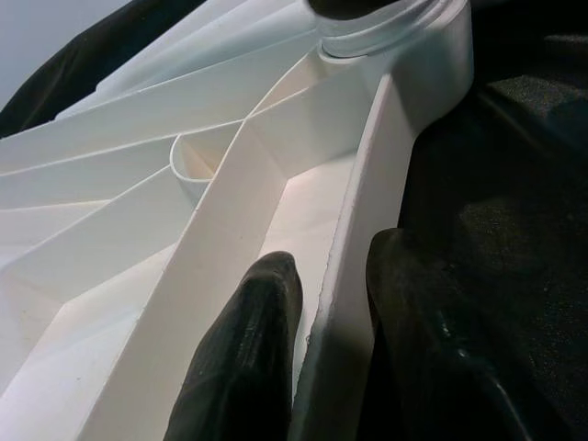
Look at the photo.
So how far is the spot at pixel x=373, y=303 from the spot at pixel x=378, y=148? I need it in cm. Answer: 4.6
Which is nearest the camera out of the spot at pixel x=453, y=290 and the spot at pixel x=373, y=303? Answer: spot at pixel x=453, y=290
Would you say the spot at pixel x=246, y=363 sits under 9.3 centimetres away from the camera? (Y/N) Answer: Y
